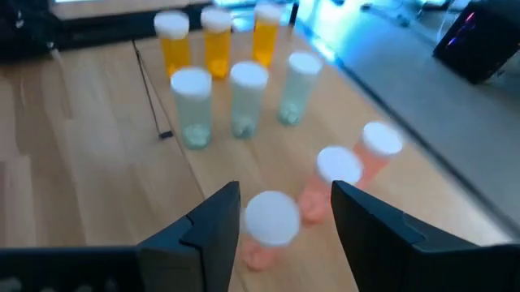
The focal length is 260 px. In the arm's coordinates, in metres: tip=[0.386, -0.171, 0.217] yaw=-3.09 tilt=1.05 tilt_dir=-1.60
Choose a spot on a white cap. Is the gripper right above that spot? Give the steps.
White cap: pixel (271, 214)
Spot straight below the gripper: (281, 212)
Offset right in the picture: about -0.005 m
Offset up in the picture: about -0.002 m
Picture right, in the arm's axes = (cos(yaw), sin(yaw)) = (cos(-3.09), sin(-3.09)) = (-0.999, -0.052)
Picture up, in the arm's axes = (-sin(yaw), cos(yaw)) = (0.052, -0.999)
Move = offset right * picture right + offset up * picture up = -0.005 * (-0.999, -0.052) + (-0.002) * (0.052, -0.999) = (0.005, 0.002) m
Target = tip + move = (0.386, -0.171) + (0.005, 0.002) = (0.391, -0.169) m
Length of the move = sqrt(0.005^2 + 0.002^2) = 0.005 m
Lined up (within 0.02 m)? 0.005 < 0.02, so yes
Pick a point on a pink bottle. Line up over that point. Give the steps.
Pink bottle: pixel (338, 163)
Spot straight below the gripper: (281, 212)
Offset right in the picture: about 0.033 m
Offset up in the picture: about 0.031 m
Picture right, in the arm's axes = (cos(yaw), sin(yaw)) = (cos(-3.09), sin(-3.09)) = (-0.999, -0.052)
Picture up, in the arm's axes = (-sin(yaw), cos(yaw)) = (0.052, -0.999)
Move = offset right * picture right + offset up * picture up = 0.033 * (-0.999, -0.052) + 0.031 * (0.052, -0.999) = (-0.031, -0.033) m
Target = tip + move = (0.386, -0.171) + (-0.031, -0.033) = (0.355, -0.204) m
Length of the move = sqrt((-0.031)^2 + (-0.033)^2) = 0.045 m
Lined up before the move (within 0.02 m)? 0.045 >= 0.02, so no
